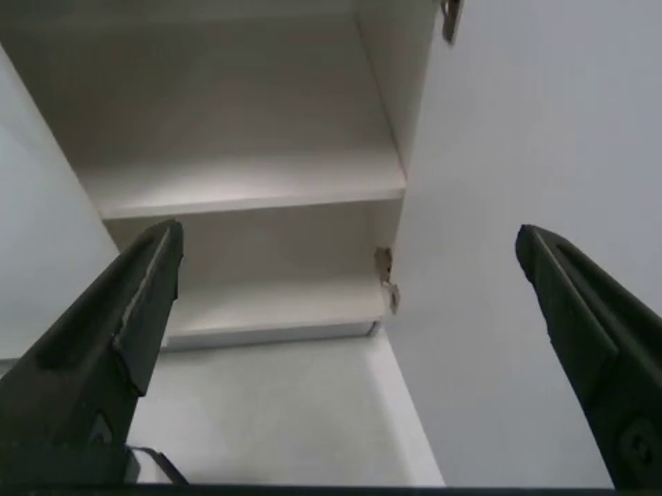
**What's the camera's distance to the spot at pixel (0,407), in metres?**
0.067m

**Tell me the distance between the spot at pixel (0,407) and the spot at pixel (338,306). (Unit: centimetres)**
71.0cm

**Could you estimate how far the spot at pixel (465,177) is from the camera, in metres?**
0.407m

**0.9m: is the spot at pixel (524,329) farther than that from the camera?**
No

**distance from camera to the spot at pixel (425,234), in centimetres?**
52.8cm

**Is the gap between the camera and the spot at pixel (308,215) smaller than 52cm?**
No

